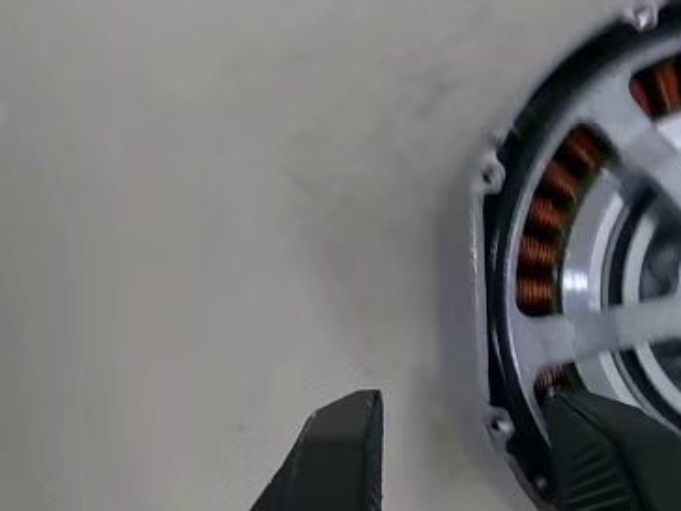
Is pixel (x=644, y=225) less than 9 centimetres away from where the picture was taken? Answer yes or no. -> No
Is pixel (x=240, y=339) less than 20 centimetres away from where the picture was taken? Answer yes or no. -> Yes
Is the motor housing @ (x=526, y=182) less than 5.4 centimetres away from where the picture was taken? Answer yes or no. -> No
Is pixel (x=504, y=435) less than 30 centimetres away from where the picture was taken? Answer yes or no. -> Yes
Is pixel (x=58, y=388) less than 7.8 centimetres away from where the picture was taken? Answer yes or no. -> No
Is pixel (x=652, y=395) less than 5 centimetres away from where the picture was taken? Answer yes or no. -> No
